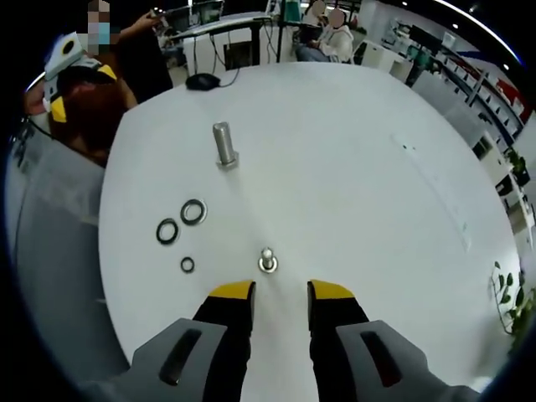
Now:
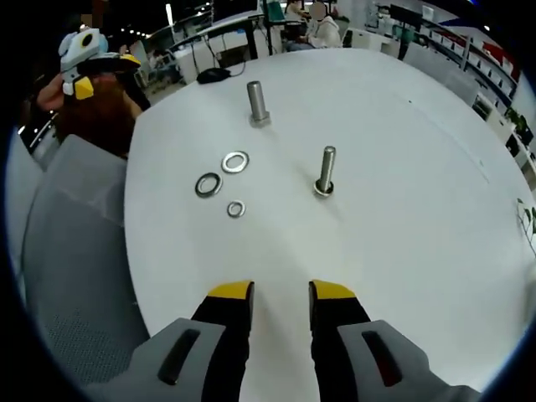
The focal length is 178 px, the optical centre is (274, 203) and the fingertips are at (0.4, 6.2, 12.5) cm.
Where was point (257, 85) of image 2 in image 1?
[225, 128]
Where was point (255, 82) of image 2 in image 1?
[222, 125]
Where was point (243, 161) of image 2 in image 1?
[202, 212]
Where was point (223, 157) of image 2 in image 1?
[183, 204]
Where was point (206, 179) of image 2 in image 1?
[166, 226]
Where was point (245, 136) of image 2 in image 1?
[209, 181]
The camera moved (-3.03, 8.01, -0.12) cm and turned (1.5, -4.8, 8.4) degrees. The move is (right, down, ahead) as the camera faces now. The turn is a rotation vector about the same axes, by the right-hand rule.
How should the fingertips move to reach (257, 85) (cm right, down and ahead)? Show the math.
Match in image 1: (225, 128)
Lens distortion: too large to triangulate
Estimated depth ≈ 19.0 cm
Right of the camera ≈ -2.2 cm
Down from the camera ≈ -15.2 cm
From the fingertips = (right, down, depth) − fingertips = (-2.2, -15.2, 19.0) − (0.4, 6.2, 12.5) = (-2.6, -21.4, 6.5) cm
If I closed now, would that point be between the fingertips? no
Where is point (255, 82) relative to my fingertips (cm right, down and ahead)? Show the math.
Match in image 1: (222, 125)
Lens distortion: too large to triangulate
Estimated depth ≈ 19.1 cm
Right of the camera ≈ -2.5 cm
Down from the camera ≈ -15.7 cm
From the fingertips = (right, down, depth) − fingertips = (-2.5, -15.7, 19.1) − (0.4, 6.2, 12.5) = (-2.9, -21.9, 6.6) cm
If I closed now, would that point be between the fingertips? no
